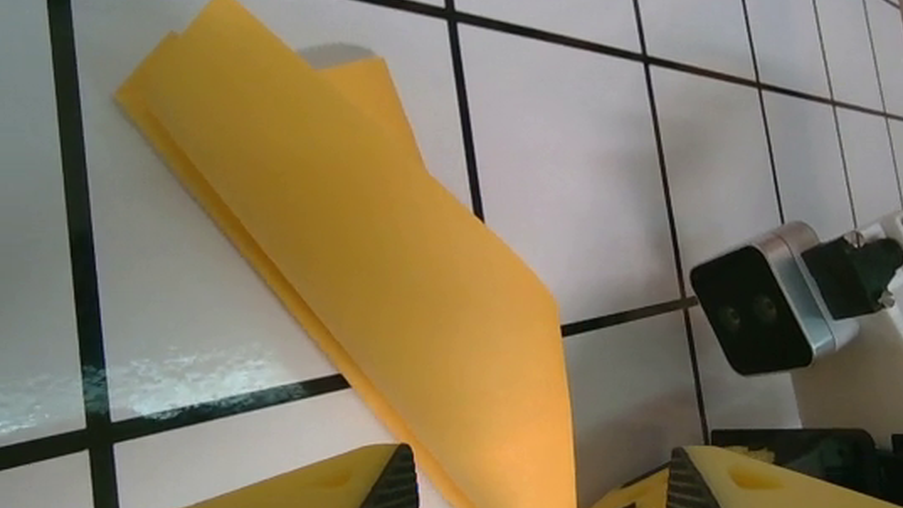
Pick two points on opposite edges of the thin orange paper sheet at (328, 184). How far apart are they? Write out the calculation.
Physical span ≈ 14.3 cm
Edges: (193, 21), (575, 483)
Apparent span = sqrt((575 - 193)^2 + (483 - 21)^2) = 599 px
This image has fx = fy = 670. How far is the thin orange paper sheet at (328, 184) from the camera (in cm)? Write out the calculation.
Depth = focal length * physical span / apparent span = 670 * 14.3 / 599 = 16.0 cm
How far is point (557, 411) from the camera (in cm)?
16.8
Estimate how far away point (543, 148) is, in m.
0.221
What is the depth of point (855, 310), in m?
0.192
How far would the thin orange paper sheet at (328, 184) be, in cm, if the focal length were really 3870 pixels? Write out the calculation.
Depth = focal length * physical span / apparent span = 3870 * 14.3 / 599 = 92.4 cm
